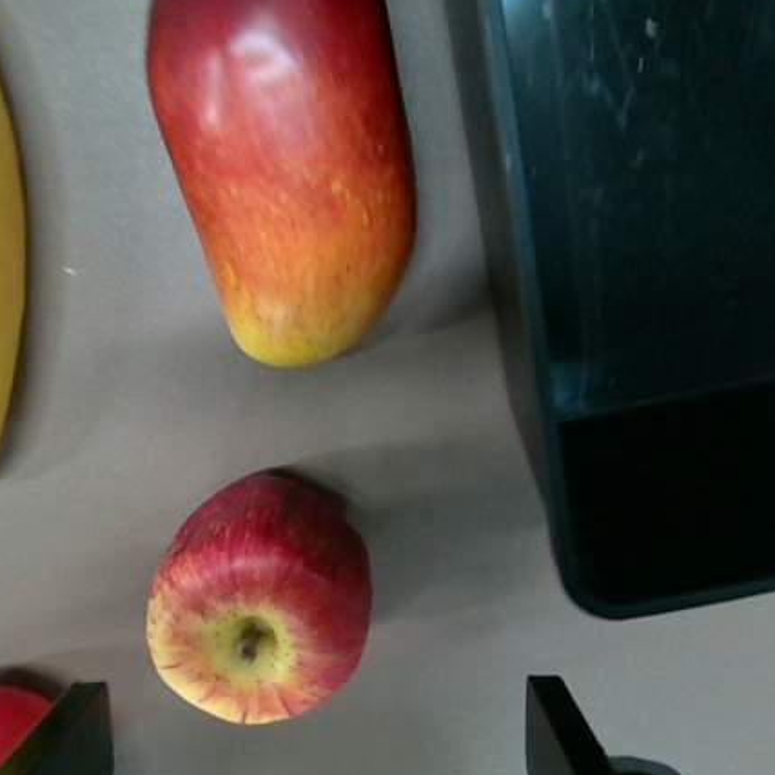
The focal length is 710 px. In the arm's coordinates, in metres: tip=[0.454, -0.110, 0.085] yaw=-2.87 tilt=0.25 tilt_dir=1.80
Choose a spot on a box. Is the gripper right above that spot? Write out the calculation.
Box: pixel (725, 256)
Spot straight below the gripper: (330, 614)
Offset right in the picture: about 0.123 m
Offset up in the picture: about 0.089 m
Picture right, in the arm's axes = (cos(yaw), sin(yaw)) = (cos(-2.87), sin(-2.87)) = (-0.963, -0.268)
Picture up, in the arm's axes = (-sin(yaw), cos(yaw)) = (0.268, -0.963)
Move = offset right * picture right + offset up * picture up = 0.123 * (-0.963, -0.268) + 0.089 * (0.268, -0.963) = (-0.095, -0.119) m
New position = tip + move = (0.454, -0.110) + (-0.095, -0.119) = (0.359, -0.229) m
Length of the move = sqrt((-0.095)^2 + (-0.119)^2) = 0.152 m
Lined up (within 0.02 m)? 0.152 >= 0.02, so no
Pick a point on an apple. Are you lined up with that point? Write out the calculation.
Apple: pixel (260, 599)
Spot straight below the gripper: (330, 614)
Offset right in the picture: about -0.020 m
Offset up in the picture: about 0.004 m
Picture right, in the arm's axes = (cos(yaw), sin(yaw)) = (cos(-2.87), sin(-2.87)) = (-0.963, -0.268)
Picture up, in the arm's axes = (-sin(yaw), cos(yaw)) = (0.268, -0.963)
Move = offset right * picture right + offset up * picture up = -0.020 * (-0.963, -0.268) + 0.004 * (0.268, -0.963) = (0.020, 0.002) m
New position = tip + move = (0.454, -0.110) + (0.020, 0.002) = (0.474, -0.108) m
Length of the move = sqrt(0.020^2 + 0.002^2) = 0.02010 m
Lined up (within 0.02 m)? 0.02010 >= 0.02, so no
